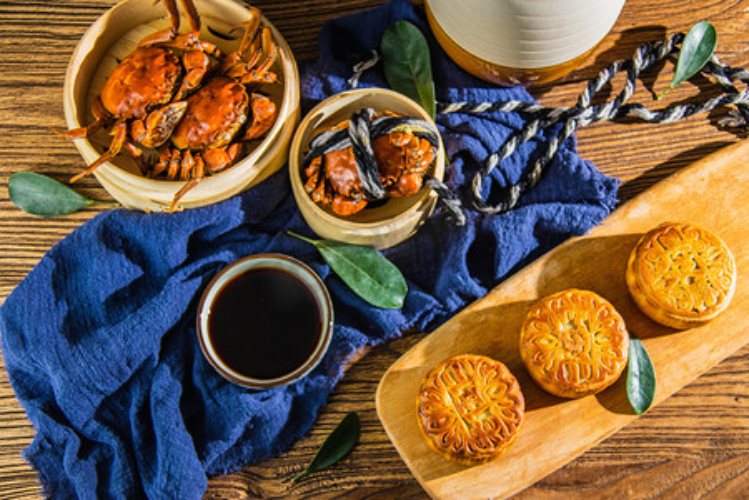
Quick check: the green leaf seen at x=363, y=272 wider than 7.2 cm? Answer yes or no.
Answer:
no
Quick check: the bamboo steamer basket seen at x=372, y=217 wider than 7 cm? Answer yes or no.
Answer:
yes
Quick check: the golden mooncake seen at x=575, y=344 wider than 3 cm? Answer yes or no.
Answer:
yes
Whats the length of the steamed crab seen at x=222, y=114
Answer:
13.2 cm
